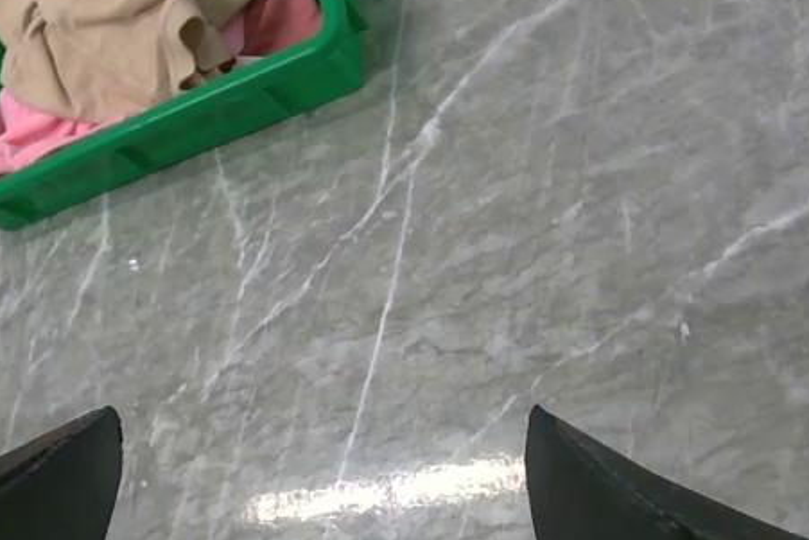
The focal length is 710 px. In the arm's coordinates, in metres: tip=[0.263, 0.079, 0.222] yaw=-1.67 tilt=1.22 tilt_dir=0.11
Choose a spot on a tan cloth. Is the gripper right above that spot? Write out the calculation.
Tan cloth: pixel (112, 18)
Spot straight below the gripper: (563, 499)
Error right in the image ≈ -0.249 m
Error up in the image ≈ 0.314 m
Image right, in the arm's axes = (cos(yaw), sin(yaw)) = (cos(-1.67), sin(-1.67)) = (-0.099, -0.995)
Image up, in the arm's axes = (-sin(yaw), cos(yaw)) = (0.995, -0.099)
Move = error right × image right + error up × image up = -0.249 × (-0.099, -0.995) + 0.314 × (0.995, -0.099) = (0.337, 0.217) m
New position = tip + move = (0.263, 0.079) + (0.337, 0.217) = (0.600, 0.296) m
Length of the move = √(0.337² + 0.217²) = 0.401 m
Lined up (within 0.02 m)? 0.401 ≥ 0.02, so no
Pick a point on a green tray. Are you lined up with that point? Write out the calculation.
Green tray: pixel (313, 72)
Spot straight below the gripper: (563, 499)
Error right in the image ≈ -0.119 m
Error up in the image ≈ 0.252 m
Image right, in the arm's axes = (cos(yaw), sin(yaw)) = (cos(-1.67), sin(-1.67)) = (-0.099, -0.995)
Image up, in the arm's axes = (-sin(yaw), cos(yaw)) = (0.995, -0.099)
Move = error right × image right + error up × image up = -0.119 × (-0.099, -0.995) + 0.252 × (0.995, -0.099) = (0.263, 0.093) m
New position = tip + move = (0.263, 0.079) + (0.263, 0.093) = (0.526, 0.172) m
Length of the move = √(0.263² + 0.093²) = 0.279 m
Lined up (within 0.02 m)? 0.279 ≥ 0.02, so no
